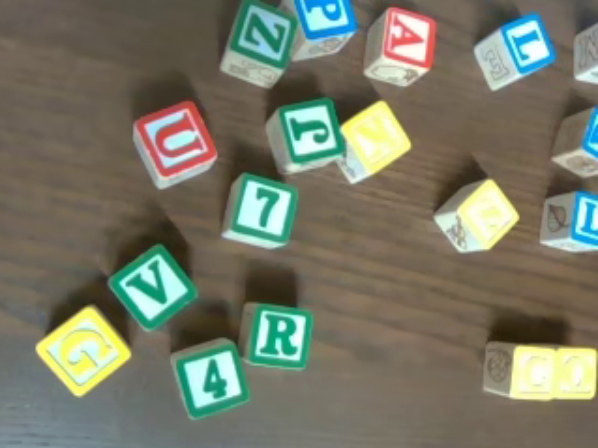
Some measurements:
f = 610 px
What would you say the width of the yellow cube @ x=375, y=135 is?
0.038 m
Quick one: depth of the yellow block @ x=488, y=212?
0.346 m
